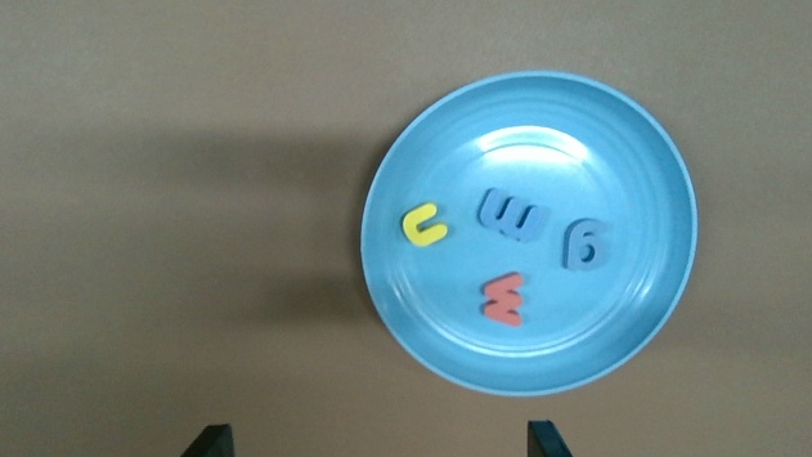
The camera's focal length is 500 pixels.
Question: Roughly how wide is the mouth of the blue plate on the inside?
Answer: Around 188 mm.

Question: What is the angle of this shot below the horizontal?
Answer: Around 78°.

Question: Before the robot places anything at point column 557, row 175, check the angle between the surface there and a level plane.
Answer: Around 0°.

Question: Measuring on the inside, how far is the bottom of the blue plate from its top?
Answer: Around 21 mm.

